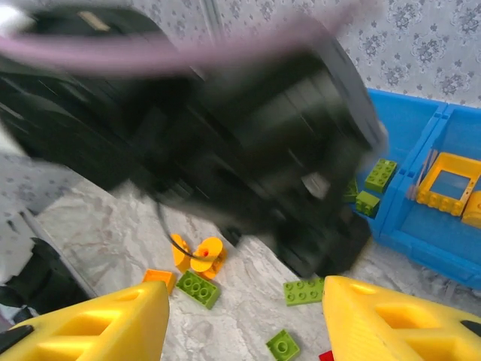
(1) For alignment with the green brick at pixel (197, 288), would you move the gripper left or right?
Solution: For the green brick at pixel (197, 288), it's left.
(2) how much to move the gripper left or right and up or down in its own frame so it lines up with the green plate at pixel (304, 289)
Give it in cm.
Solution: To center the green plate at pixel (304, 289) on the tool axis, the gripper moves 8.9 cm right and 24.8 cm down.
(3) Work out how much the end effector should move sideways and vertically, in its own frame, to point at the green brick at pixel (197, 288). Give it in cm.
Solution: To center the green brick at pixel (197, 288) on the tool axis, the gripper moves 6.9 cm left and 27.2 cm down.
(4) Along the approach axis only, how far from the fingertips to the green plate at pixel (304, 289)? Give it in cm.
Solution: Roughly 24.3 cm ahead of the tips.
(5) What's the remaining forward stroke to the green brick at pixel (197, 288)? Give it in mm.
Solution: The green brick at pixel (197, 288) is 270 mm ahead.
